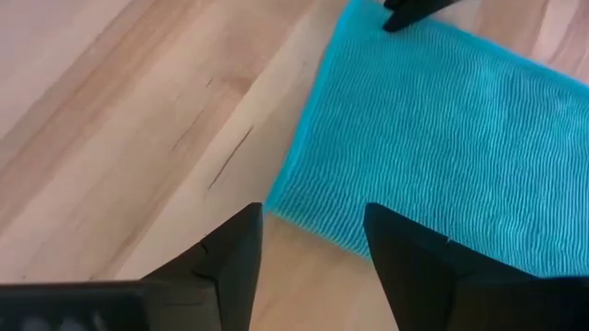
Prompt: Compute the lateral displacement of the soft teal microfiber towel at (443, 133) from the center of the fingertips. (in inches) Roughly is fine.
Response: right by 3 in

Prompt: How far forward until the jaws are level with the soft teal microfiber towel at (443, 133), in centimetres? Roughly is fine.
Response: 6 cm

